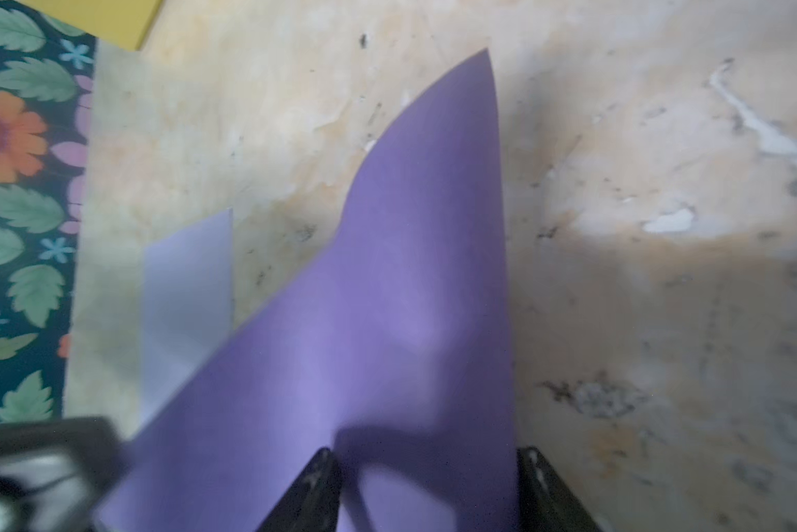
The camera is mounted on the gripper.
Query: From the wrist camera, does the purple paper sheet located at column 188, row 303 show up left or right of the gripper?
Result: Left
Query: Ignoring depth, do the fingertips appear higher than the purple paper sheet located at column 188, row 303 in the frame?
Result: No
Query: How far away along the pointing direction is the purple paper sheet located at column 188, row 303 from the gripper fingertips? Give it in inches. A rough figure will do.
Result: About 6 in
